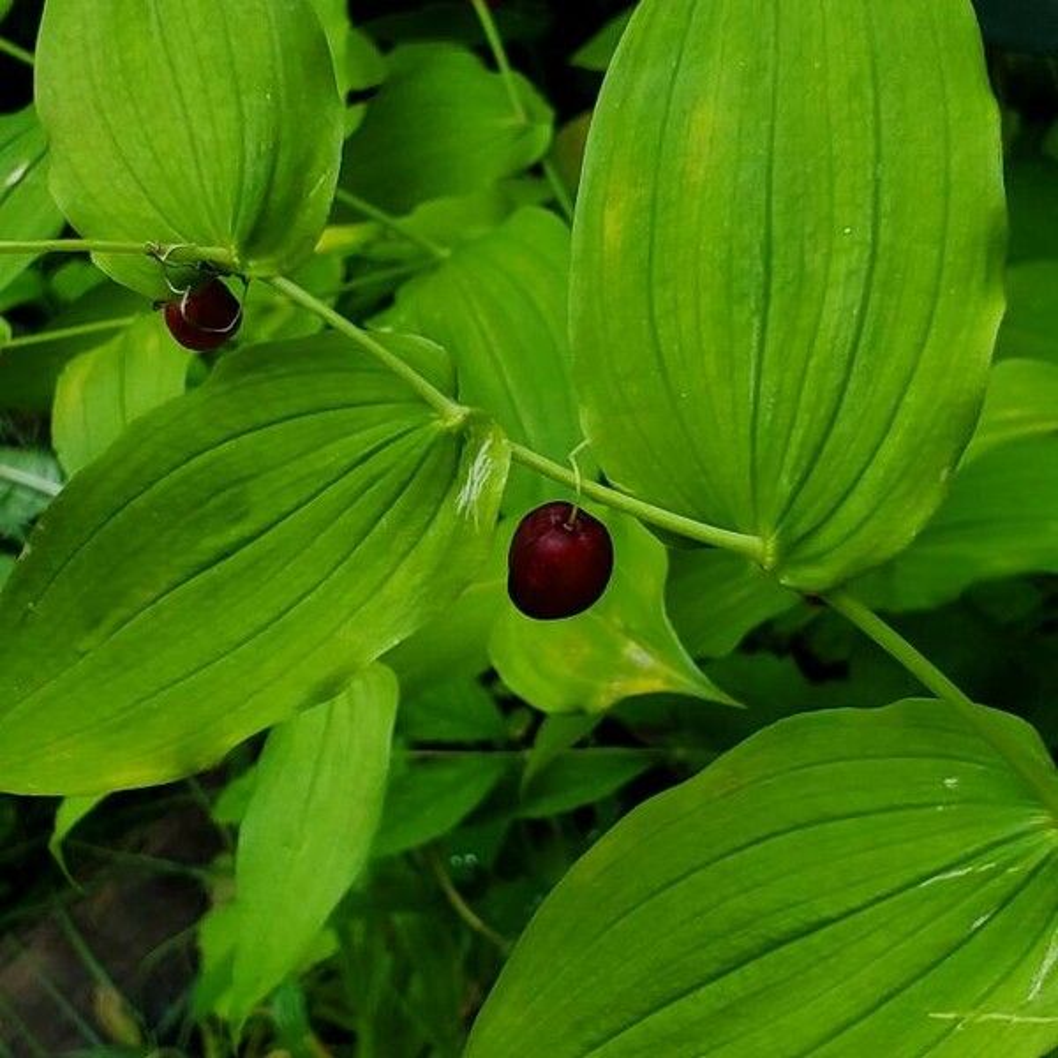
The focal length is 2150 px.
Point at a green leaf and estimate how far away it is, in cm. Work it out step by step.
Pixel: (309, 831)
Endpoints: (238, 1021), (376, 665)
Apparent span = sqrt((376 - 238)^2 + (1021 - 665)^2) = 382 px
Real span ≈ 4.8 cm
Depth = focal length * real span / apparent span = 2150 * 4.8 / 382 = 27.0 cm
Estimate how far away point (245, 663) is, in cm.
20.8
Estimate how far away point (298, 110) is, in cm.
21.8
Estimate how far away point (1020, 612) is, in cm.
32.1
